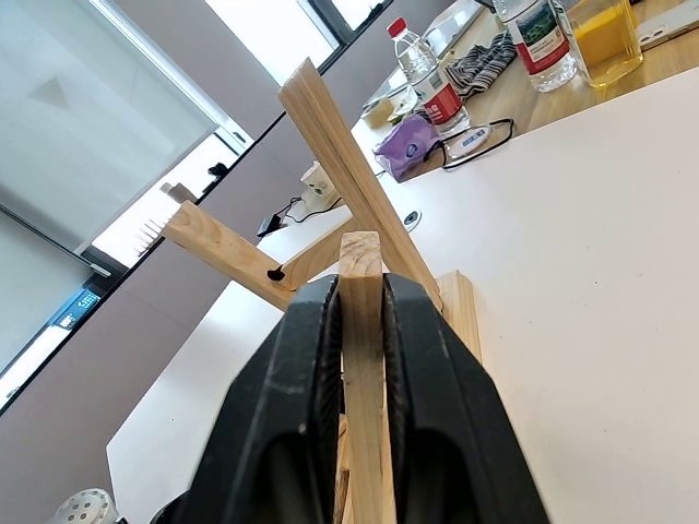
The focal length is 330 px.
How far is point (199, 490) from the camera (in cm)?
4.8
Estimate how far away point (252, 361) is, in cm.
6.7
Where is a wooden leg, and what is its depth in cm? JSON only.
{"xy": [304, 95], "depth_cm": 17.6}
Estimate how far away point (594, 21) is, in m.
0.388
